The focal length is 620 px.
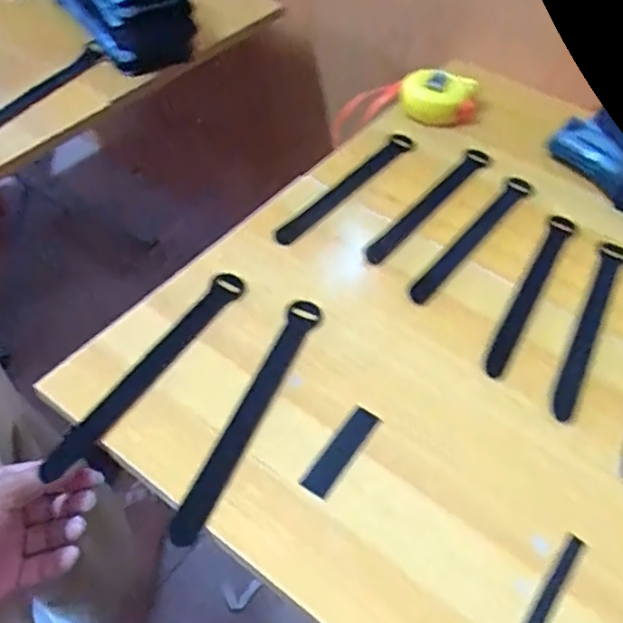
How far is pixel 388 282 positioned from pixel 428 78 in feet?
0.88

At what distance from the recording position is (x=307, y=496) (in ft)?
1.25

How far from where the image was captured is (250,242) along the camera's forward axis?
513 mm

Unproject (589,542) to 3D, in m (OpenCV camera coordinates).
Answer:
(0.167, 0.139, 0.373)

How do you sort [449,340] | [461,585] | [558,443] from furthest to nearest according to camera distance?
[449,340]
[558,443]
[461,585]

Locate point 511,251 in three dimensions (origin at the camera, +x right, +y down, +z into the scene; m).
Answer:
(0.169, -0.051, 0.527)

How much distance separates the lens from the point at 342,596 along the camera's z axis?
35.1cm

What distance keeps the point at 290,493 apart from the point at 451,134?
0.41 meters

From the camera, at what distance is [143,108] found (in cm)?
72.0

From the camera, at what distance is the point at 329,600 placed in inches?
13.76

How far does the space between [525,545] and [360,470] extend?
0.11 meters

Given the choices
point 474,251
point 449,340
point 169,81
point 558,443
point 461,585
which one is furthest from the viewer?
point 169,81

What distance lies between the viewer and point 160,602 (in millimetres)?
792

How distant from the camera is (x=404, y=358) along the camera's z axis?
45.5 centimetres

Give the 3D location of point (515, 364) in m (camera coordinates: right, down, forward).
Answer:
(0.148, 0.038, 0.451)

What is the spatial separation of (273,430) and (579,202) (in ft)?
1.21

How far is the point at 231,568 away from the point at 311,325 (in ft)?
1.56

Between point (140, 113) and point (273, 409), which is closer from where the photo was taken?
point (273, 409)

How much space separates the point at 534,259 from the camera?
525 mm

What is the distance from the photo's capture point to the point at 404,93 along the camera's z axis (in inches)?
25.57

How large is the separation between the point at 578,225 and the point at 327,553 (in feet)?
1.21

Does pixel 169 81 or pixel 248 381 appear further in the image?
pixel 169 81

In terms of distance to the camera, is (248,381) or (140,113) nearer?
(248,381)
